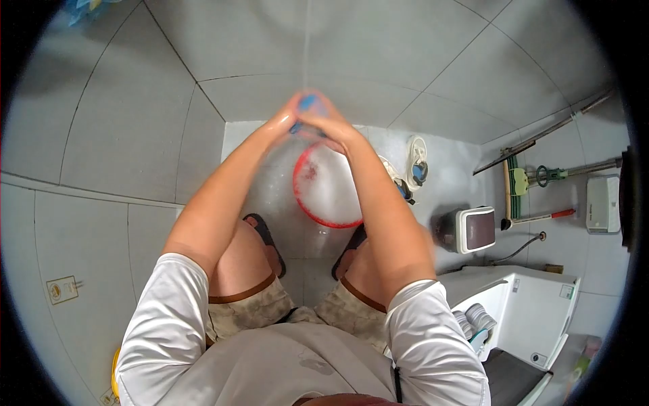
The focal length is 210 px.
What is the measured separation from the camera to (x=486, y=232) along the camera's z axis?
2.123 feet

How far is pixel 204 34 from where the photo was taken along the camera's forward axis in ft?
1.194

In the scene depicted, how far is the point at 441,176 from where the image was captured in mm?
939

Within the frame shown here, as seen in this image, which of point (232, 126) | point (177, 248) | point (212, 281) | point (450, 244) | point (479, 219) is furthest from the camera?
point (232, 126)

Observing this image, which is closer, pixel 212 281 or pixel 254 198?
pixel 212 281

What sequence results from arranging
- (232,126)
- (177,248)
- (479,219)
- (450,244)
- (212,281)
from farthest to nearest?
(232,126)
(450,244)
(479,219)
(212,281)
(177,248)

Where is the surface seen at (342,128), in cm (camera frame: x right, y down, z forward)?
(4.9, -13.7, 38.8)

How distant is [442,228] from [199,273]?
2.995 feet

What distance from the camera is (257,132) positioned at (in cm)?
36.9

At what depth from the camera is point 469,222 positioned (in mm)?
658

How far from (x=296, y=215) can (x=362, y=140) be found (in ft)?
1.861

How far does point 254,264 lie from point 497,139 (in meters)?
1.285

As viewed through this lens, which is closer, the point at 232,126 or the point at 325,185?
the point at 325,185

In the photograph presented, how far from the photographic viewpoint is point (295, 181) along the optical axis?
786mm

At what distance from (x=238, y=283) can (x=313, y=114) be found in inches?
14.47

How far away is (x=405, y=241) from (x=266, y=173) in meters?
0.689

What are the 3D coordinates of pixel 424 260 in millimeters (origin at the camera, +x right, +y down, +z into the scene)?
(171, 98, 292)

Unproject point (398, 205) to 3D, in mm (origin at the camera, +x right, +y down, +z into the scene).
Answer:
(140, 11, 338)

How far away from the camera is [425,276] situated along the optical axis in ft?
0.914

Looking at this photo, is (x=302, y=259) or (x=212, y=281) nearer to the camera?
(x=212, y=281)

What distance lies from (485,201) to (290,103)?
4.017 feet

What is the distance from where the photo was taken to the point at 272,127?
1.244 ft

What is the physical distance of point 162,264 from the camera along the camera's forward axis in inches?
8.81
